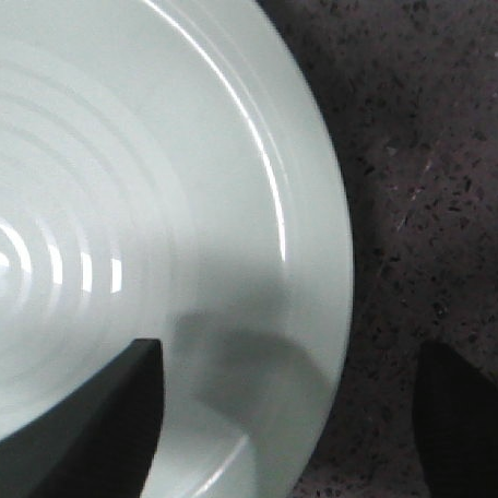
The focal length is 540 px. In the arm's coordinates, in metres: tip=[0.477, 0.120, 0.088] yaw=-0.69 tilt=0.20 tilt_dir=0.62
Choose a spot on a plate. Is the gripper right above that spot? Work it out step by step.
Plate: pixel (144, 186)
Going straight down, the gripper lands at: (286, 347)
Offset right in the image ≈ -0.037 m
Offset up in the image ≈ 0.040 m
Image right, in the arm's axes = (cos(yaw), sin(yaw)) = (cos(-0.69), sin(-0.69)) = (0.771, -0.637)
Image up, in the arm's axes = (-sin(yaw), cos(yaw)) = (0.637, 0.771)
Move = offset right · image right + offset up · image up = -0.037 · (0.771, -0.637) + 0.040 · (0.637, 0.771) = (-0.003, 0.054) m
Goal = tip + move = (0.477, 0.120) + (-0.003, 0.054) = (0.474, 0.174) m
Distance to move = √((-0.003)² + 0.054²) = 0.054 m
Lined up (within 0.02 m)? 0.054 ≥ 0.02, so no
